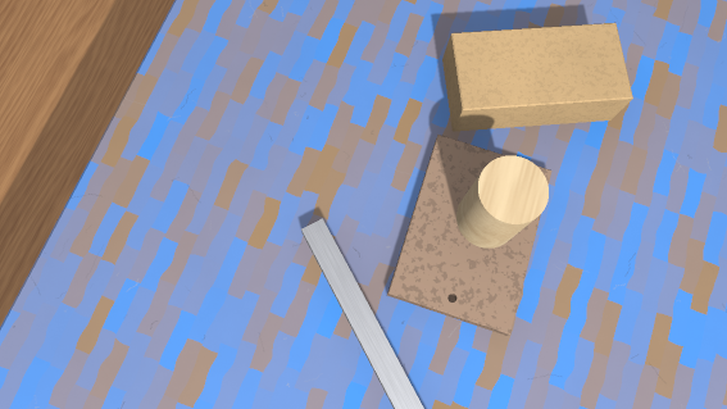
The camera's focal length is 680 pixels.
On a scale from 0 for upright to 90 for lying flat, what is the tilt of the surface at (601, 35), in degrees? about 90°
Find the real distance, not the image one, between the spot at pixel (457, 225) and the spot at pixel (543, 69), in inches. about 4.3 inches
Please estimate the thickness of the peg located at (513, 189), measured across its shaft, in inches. about 1.5 inches
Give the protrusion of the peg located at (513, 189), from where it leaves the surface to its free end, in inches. about 2.5 inches
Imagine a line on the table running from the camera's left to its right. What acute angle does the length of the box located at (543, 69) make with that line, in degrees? about 5°
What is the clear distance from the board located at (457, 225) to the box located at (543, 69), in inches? about 0.3 inches
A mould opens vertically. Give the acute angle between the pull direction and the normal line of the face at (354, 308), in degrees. about 0°
